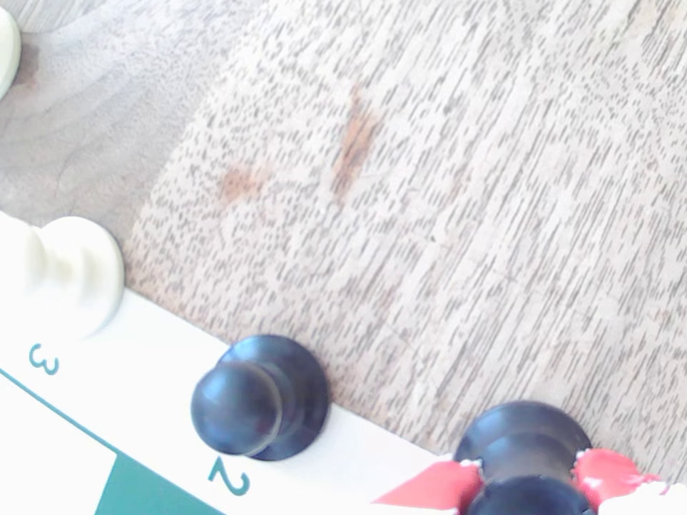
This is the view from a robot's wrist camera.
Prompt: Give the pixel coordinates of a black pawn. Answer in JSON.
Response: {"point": [258, 397]}

